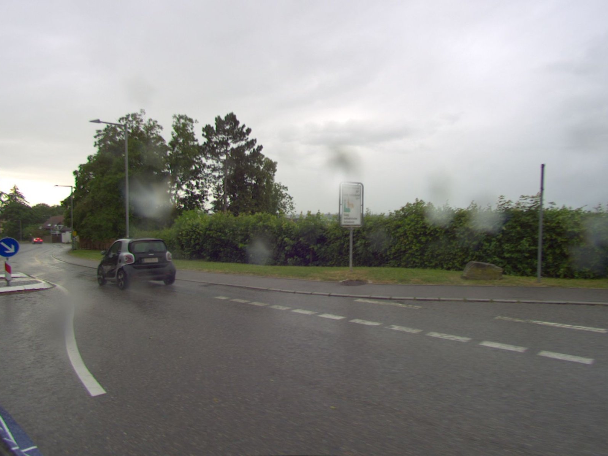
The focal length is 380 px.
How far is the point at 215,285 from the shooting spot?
11.4 meters

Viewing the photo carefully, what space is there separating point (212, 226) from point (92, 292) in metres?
13.2

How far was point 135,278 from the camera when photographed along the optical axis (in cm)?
1038

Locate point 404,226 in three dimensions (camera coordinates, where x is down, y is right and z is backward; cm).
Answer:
(-5, 387, -1460)

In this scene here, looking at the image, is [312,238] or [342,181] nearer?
[342,181]

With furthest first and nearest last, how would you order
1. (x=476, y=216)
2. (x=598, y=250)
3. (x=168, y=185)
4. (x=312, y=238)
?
(x=168, y=185) → (x=312, y=238) → (x=476, y=216) → (x=598, y=250)

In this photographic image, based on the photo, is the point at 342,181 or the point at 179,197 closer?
the point at 342,181

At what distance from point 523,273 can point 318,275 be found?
6.33 m

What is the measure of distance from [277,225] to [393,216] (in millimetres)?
6673

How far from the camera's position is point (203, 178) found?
2095 inches

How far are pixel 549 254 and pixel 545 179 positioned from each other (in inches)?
134

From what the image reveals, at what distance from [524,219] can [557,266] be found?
65.9 inches

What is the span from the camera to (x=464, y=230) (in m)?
13.0

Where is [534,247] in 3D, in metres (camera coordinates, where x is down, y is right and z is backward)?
(0.56, 6.99, -11.59)

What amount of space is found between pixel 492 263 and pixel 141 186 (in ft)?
128

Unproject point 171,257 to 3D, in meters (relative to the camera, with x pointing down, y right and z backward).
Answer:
(0.81, -3.79, -10.77)

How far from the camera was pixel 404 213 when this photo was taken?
15.3 m

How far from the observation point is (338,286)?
10.1 metres

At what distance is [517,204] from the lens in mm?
12243

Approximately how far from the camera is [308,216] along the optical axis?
59.9ft

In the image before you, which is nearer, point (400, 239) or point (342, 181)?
point (342, 181)

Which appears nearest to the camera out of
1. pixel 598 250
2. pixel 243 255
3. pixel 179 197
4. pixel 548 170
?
pixel 548 170

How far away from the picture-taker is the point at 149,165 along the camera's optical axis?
42.4 meters
